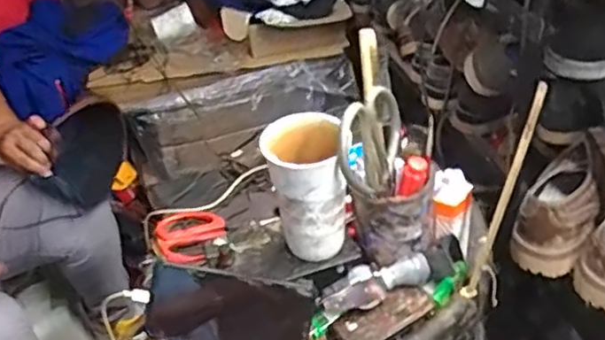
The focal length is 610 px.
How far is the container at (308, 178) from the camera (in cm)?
62.2
